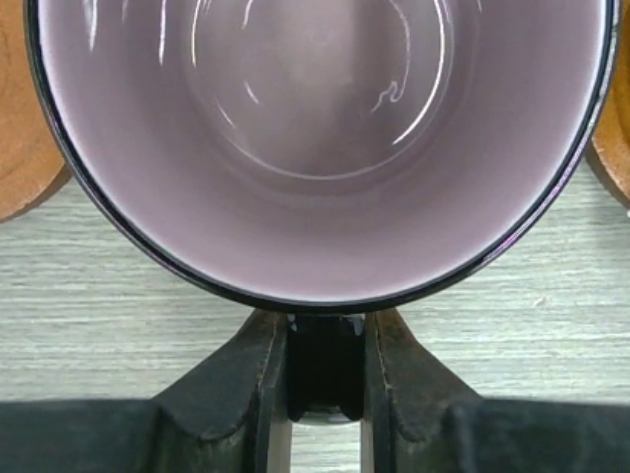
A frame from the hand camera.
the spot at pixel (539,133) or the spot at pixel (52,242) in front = the spot at pixel (539,133)
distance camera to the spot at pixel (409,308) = 20.4 cm
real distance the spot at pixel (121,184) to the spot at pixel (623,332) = 18.0 cm
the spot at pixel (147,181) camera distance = 9.8 cm
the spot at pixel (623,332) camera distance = 20.3 cm
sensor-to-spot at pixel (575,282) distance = 20.1 cm
